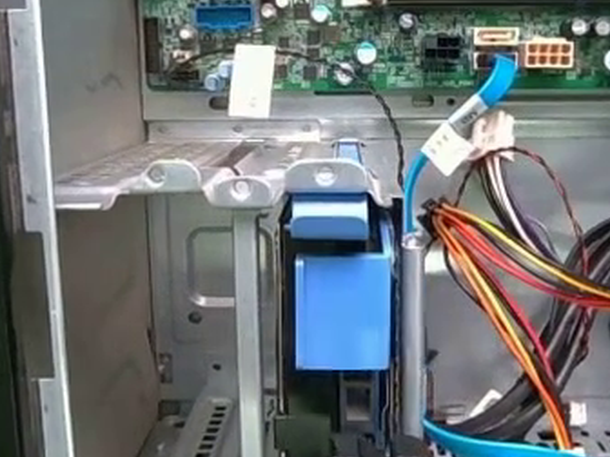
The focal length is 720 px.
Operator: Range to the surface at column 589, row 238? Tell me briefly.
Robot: About 26.6 cm.
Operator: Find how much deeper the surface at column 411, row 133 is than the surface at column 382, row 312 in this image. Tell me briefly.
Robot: It's 13.9 cm farther away.
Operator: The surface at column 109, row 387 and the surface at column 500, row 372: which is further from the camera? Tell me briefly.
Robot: Looks like the surface at column 500, row 372.
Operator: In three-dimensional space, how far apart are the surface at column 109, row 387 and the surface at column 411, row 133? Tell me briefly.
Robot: 15.3 cm
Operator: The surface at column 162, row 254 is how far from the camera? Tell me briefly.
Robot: About 31.9 cm.
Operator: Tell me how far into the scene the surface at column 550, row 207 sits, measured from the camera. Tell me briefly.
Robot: Estimated at 30.3 cm.
